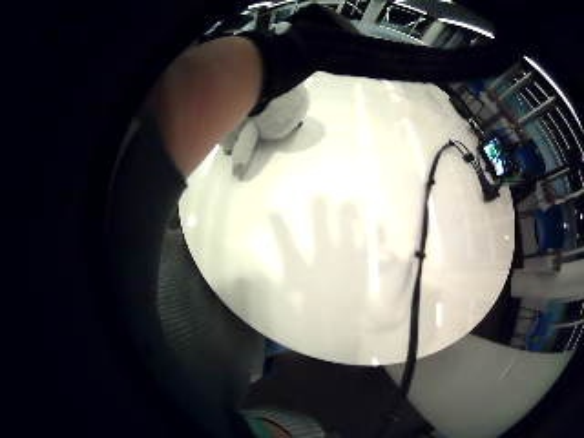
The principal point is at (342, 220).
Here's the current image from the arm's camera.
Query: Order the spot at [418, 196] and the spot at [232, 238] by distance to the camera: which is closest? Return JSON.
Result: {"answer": "spot at [232, 238]"}
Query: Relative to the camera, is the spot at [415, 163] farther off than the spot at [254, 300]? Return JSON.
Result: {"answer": true}
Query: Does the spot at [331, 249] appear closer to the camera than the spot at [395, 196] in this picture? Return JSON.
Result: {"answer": true}
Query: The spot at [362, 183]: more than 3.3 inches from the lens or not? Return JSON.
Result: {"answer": true}
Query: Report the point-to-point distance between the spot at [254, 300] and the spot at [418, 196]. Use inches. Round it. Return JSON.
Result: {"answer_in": 11}
